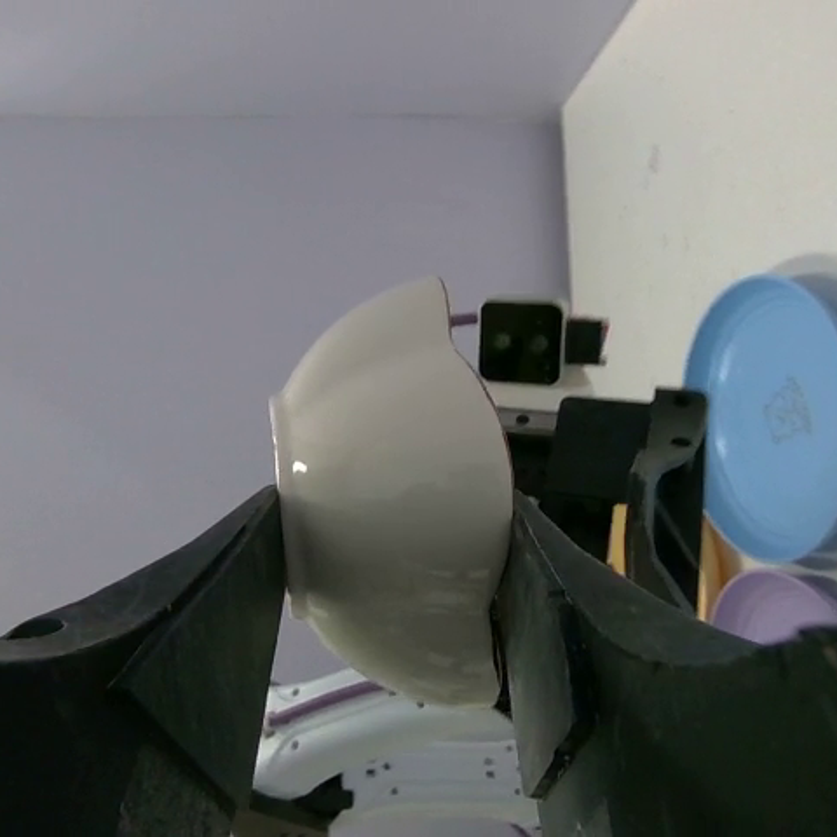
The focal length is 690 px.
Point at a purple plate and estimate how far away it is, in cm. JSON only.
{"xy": [764, 605], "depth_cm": 49.6}
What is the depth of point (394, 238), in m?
0.94
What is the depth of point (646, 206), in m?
0.69
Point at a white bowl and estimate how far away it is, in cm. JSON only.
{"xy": [393, 462], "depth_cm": 13.0}
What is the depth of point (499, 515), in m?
0.13
